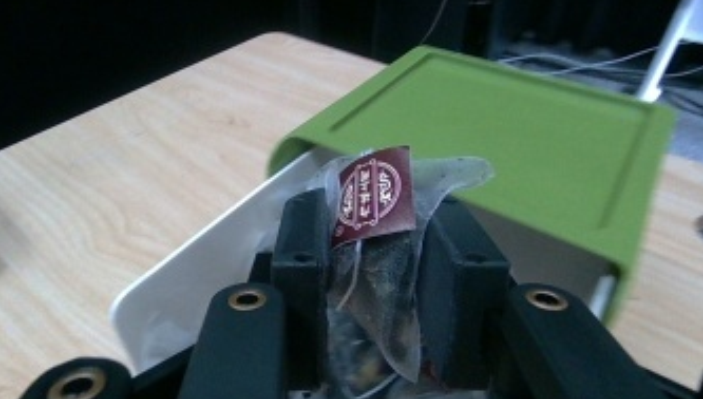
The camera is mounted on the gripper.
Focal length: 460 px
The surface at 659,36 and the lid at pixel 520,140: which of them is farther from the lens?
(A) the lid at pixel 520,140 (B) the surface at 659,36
(B)

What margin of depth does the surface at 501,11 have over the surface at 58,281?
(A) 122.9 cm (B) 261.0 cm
(A)

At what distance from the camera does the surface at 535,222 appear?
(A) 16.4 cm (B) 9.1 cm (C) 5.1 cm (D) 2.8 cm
(A)

